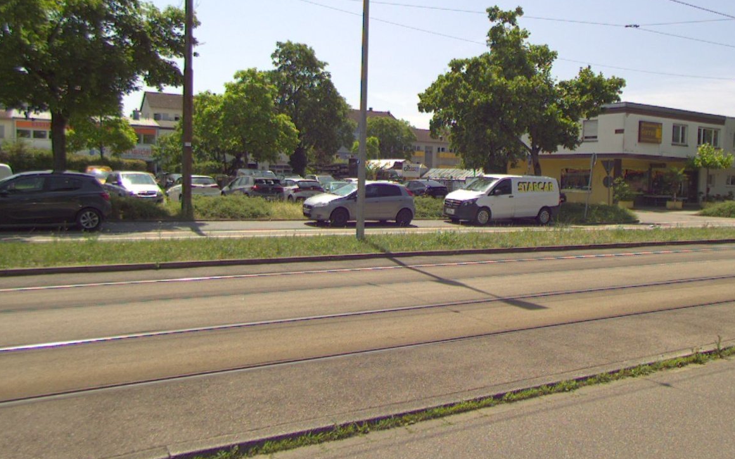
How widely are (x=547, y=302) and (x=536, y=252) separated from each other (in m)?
5.59

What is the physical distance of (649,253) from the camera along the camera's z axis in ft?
43.9

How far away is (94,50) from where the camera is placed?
18065 millimetres

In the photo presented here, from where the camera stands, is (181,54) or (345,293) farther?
(181,54)

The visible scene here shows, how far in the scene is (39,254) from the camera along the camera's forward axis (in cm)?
974

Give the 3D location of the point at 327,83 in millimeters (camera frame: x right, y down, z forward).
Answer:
(-3693, -13184, 58436)

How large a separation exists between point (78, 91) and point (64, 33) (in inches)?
65.8

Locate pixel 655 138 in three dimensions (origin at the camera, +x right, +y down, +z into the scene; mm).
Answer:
(20626, -6219, 43477)

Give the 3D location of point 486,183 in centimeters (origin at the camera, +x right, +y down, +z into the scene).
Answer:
(458, -168, 2359)

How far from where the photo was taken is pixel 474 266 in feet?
35.4

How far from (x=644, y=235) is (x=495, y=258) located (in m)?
6.55

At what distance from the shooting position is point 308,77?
6107 centimetres

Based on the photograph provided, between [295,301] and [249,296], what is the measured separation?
57 cm

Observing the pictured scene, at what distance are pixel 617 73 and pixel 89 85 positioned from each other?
75.0 ft

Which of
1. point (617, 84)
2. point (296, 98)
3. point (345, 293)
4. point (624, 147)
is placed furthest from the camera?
point (296, 98)

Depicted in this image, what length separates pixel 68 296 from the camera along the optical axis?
7529 mm

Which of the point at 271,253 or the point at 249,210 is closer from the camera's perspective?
the point at 271,253

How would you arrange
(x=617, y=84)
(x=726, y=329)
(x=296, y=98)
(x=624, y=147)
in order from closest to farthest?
1. (x=726, y=329)
2. (x=617, y=84)
3. (x=624, y=147)
4. (x=296, y=98)

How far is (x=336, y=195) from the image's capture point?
20.7 metres

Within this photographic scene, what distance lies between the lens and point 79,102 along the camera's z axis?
1901 cm

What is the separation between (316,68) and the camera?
59.0 m

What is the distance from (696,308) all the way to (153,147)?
232 feet

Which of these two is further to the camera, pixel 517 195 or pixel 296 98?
pixel 296 98
